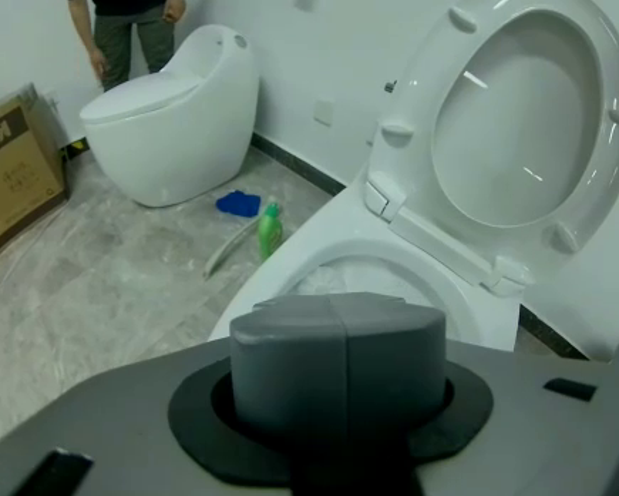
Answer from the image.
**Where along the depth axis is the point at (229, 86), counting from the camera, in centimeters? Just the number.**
57.5

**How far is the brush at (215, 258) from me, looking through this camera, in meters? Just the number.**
0.640

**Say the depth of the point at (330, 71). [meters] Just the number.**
0.582

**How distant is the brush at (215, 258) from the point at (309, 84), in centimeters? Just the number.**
69.4

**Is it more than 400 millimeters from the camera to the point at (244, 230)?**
yes

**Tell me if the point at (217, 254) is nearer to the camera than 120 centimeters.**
yes

